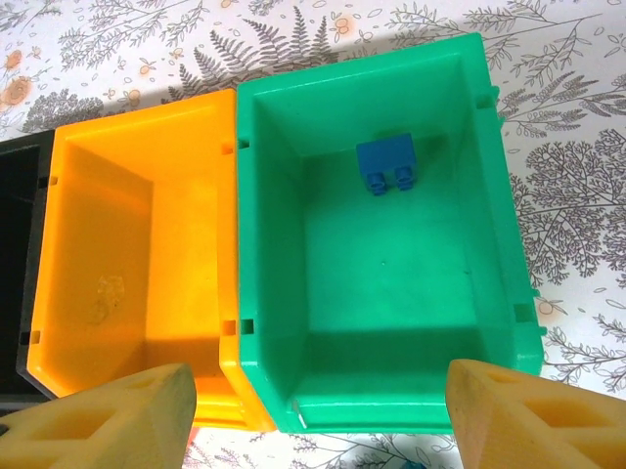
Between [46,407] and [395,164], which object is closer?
[46,407]

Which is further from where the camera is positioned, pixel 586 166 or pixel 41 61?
pixel 41 61

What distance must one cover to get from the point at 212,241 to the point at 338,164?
0.339 ft

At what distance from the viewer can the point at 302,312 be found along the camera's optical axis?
0.745 ft

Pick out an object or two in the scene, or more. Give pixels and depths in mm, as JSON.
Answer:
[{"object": "green bin", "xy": [489, 195], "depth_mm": 154}, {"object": "orange bin", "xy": [128, 245], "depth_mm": 260}]

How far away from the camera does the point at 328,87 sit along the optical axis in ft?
0.619

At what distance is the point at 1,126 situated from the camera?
0.362 m

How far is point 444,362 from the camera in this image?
8.41 inches

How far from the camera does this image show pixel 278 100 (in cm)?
19.8

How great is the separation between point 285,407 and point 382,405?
0.156 feet

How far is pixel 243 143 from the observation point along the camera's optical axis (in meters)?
0.192

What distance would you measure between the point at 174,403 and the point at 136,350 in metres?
0.200

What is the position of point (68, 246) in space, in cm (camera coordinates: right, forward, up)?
(-14.1, 21.6, -0.7)

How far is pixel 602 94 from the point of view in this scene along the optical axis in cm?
22.2

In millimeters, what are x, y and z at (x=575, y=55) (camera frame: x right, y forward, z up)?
(159, 231, 109)

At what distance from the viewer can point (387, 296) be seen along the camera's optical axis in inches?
9.05

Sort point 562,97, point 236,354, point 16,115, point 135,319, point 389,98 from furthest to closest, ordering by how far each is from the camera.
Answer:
1. point 16,115
2. point 135,319
3. point 562,97
4. point 389,98
5. point 236,354

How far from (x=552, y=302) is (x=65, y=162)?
11.37 inches
